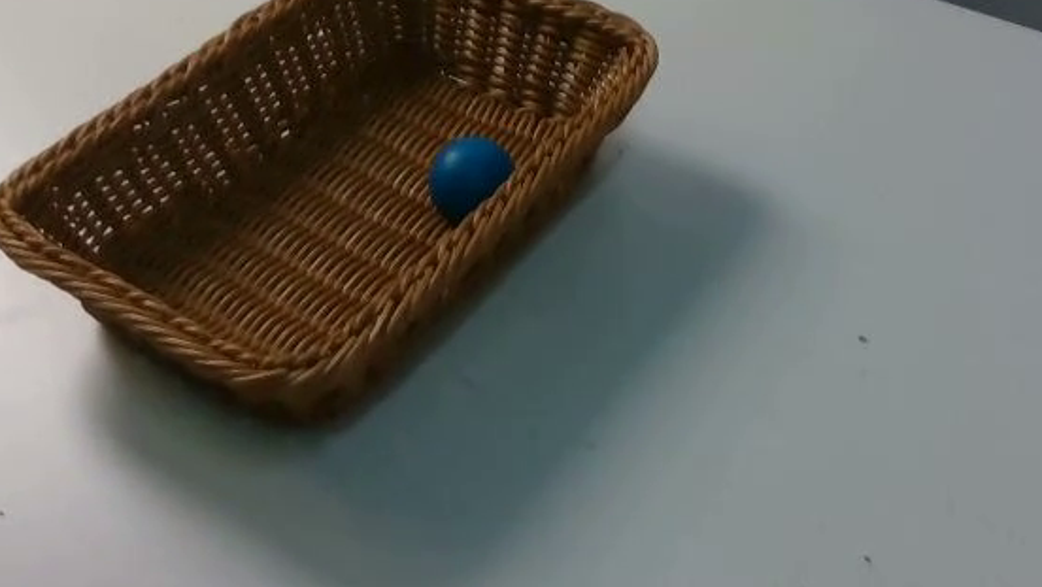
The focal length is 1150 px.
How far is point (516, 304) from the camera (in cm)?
55.1
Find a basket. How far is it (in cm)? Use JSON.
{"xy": [240, 218], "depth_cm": 58.1}
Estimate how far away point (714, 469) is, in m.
0.484
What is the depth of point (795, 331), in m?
0.536
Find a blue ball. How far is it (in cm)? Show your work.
Location: (470, 167)
Edges: (432, 200), (497, 145)
Apparent size = sqrt((497 - 432)**2 + (200 - 145)**2) = 85 px
Physical size ~ 4.1 cm
Distance = focal length * physical size / apparent size = 1150 * 4.1 / 85 = 55.5 cm
